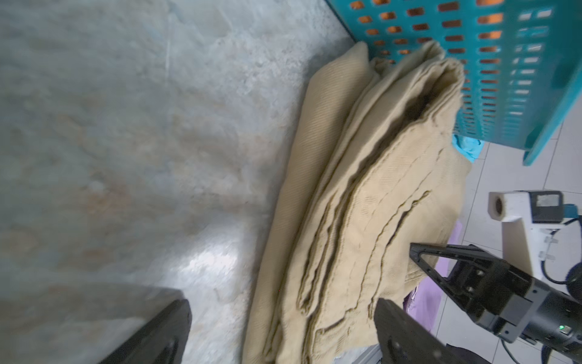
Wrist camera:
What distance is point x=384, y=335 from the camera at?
8.7 cm
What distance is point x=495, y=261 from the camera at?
22.4 cm
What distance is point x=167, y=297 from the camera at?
8.6 cm
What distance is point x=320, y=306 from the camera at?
12.5 cm
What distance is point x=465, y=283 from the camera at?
24.3 cm
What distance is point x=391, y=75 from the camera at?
10.6 cm
